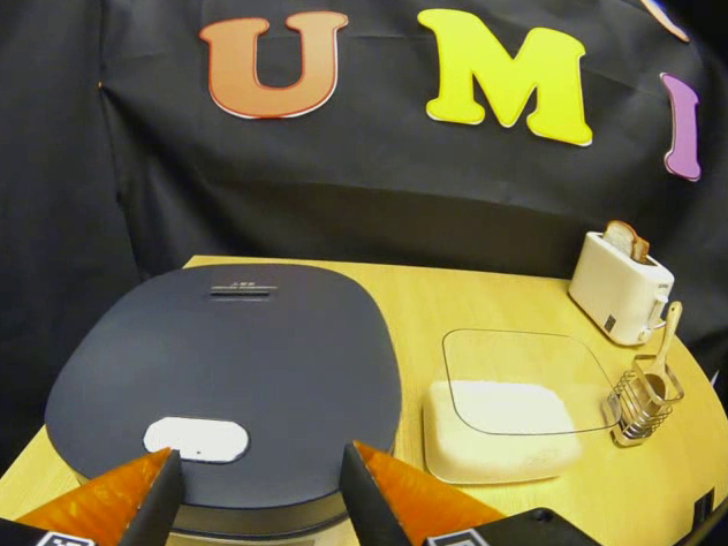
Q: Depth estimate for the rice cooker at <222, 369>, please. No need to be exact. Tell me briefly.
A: Approximately 18 cm.
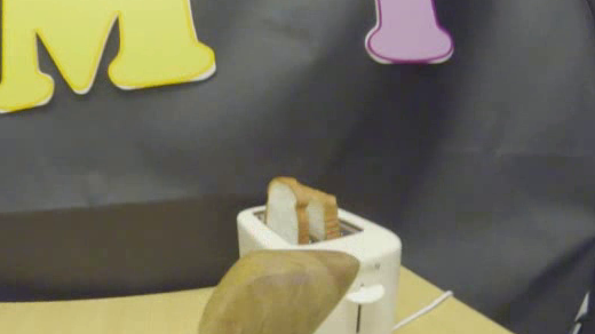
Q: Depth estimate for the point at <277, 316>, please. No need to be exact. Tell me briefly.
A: Approximately 8 cm.
